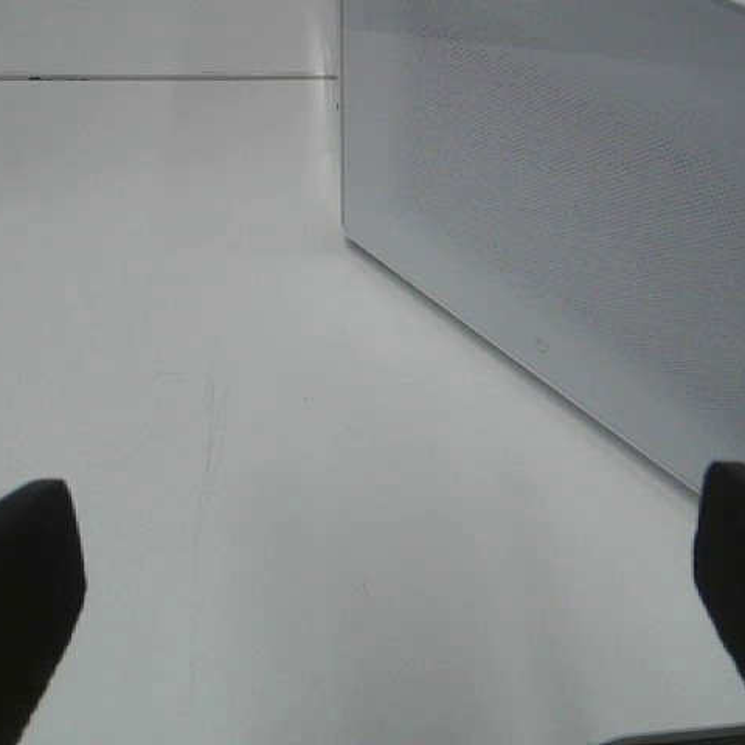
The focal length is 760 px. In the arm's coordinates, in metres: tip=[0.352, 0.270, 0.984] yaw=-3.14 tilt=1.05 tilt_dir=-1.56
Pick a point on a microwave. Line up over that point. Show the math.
Microwave: at (602, 233)
Spot straight below the gripper: below the image
Offset right in the image: about 0.099 m
Offset up in the image: about 0.220 m
Image right, in the arm's axes = (cos(yaw), sin(yaw)) = (cos(-3.14), sin(-3.14)) = (-1.000, -0.002)
Image up, in the arm's axes = (-sin(yaw), cos(yaw)) = (0.002, -1.000)
Move = offset right * image right + offset up * image up = 0.099 * (-1.000, -0.002) + 0.220 * (0.002, -1.000) = (-0.099, -0.220) m
Target = tip + move = (0.352, 0.270) + (-0.099, -0.220) = (0.253, 0.050) m
Length of the move = sqrt((-0.099)^2 + (-0.220)^2) = 0.241 m
Lined up before the move (within 0.02 m)? 0.241 >= 0.02, so no
